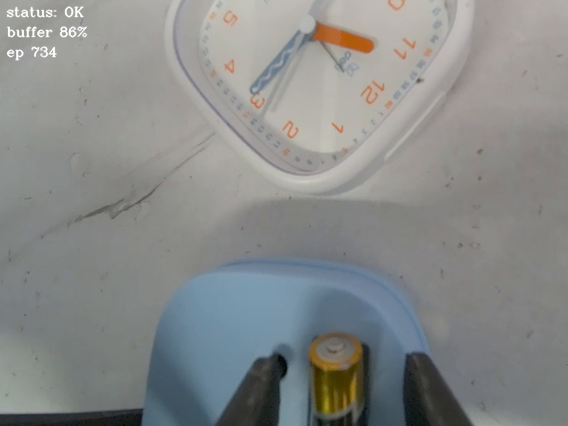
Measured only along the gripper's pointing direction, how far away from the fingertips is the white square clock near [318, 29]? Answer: Approx. 0.071 meters.
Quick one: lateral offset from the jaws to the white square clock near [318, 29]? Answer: Left by 0.008 meters.
